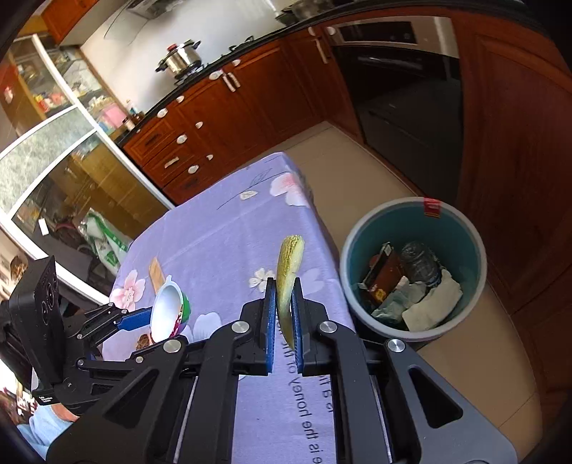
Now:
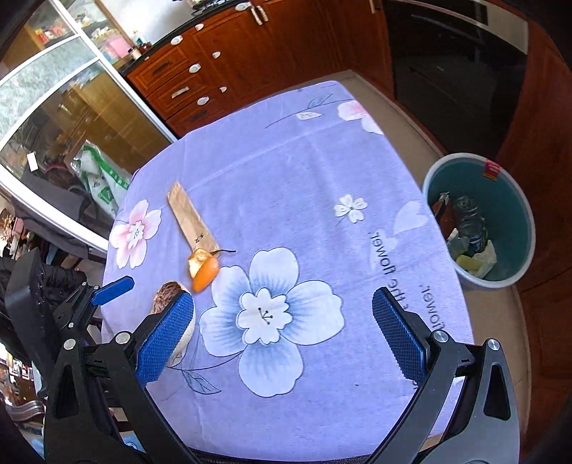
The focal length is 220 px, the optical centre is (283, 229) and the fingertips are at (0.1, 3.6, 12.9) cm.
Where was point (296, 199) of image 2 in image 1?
[227, 274]
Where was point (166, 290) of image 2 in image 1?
[143, 340]
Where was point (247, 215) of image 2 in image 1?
[196, 287]
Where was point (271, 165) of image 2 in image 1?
[215, 245]
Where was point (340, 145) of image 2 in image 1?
[265, 222]
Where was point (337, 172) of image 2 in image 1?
[257, 249]
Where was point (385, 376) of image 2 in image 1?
[281, 416]
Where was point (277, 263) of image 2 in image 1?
[209, 323]
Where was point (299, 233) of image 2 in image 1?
[225, 302]
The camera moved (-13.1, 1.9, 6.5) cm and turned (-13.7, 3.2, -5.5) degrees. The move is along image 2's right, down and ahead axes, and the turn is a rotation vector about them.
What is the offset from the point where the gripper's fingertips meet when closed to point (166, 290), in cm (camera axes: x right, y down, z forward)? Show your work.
In image 1: (143, 340)
Lens distortion: too large to triangulate
Depth by eye: about 27.1 cm
Right of the camera: about -16.5 cm
Down from the camera: about 8.5 cm
From the fingertips = (right, down, depth) - fingertips = (-16.5, 8.5, 27.1) - (0.1, 3.6, 12.9) = (-16.6, 4.9, 14.2) cm
If I closed now, would that point be between the fingertips? no
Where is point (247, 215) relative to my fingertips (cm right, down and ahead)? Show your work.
In image 1: (196, 287)
Lens distortion: too large to triangulate
Depth by eye: about 29.8 cm
Right of the camera = (x - centre x) * depth / focal length = (247 - 283) * 29.8 / 220 = -4.9 cm
Down from the camera = (y - centre y) * depth / focal length = (215 - 229) * 29.8 / 220 = -1.9 cm
From the fingertips = (right, down, depth) - fingertips = (-4.9, -1.9, 29.8) - (0.1, 3.6, 12.9) = (-5.0, -5.5, 16.9) cm
If I closed now, would that point be between the fingertips? no
